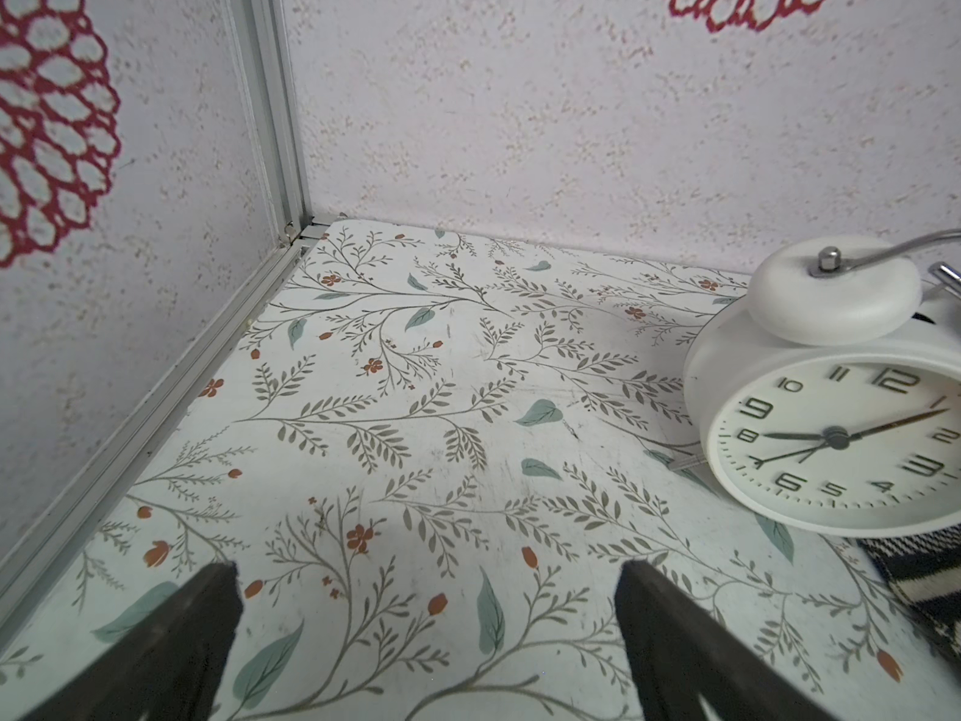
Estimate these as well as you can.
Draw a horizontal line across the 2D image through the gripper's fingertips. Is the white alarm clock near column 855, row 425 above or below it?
above
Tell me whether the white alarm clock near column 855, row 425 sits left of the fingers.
no
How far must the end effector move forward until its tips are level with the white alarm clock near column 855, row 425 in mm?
79
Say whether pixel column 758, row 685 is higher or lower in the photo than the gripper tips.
lower
